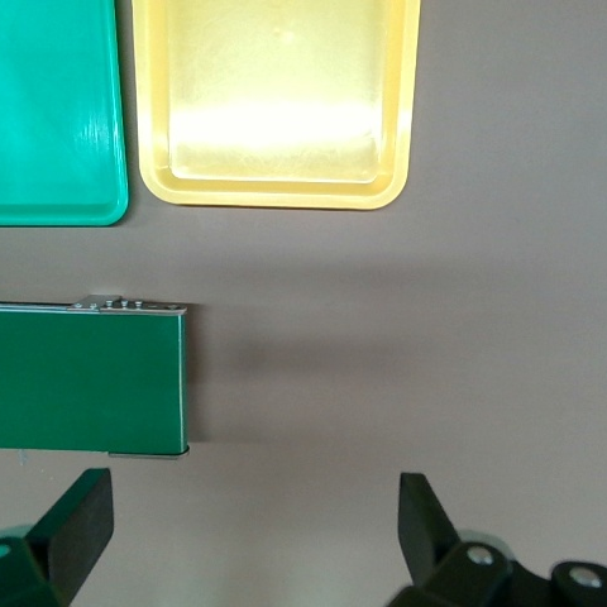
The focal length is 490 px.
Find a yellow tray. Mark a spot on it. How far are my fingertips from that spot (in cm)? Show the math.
Where the fingertips would meet: pixel (260, 483), depth: about 16.4 cm
Yellow tray: pixel (277, 101), depth: about 49.0 cm
Ahead = object depth - fingertip depth = 49.0 - 16.4 = 32.6 cm
Right of the fingertips: about -0.4 cm
Down from the fingertips: about -26.4 cm
Straight-line distance = sqrt(ahead^2 + right^2 + down^2) = sqrt(32.6^2 + (-0.4)^2 + (-26.4)^2) = 42.0 cm
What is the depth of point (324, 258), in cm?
52.7
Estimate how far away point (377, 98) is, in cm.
48.8
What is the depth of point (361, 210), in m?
0.515
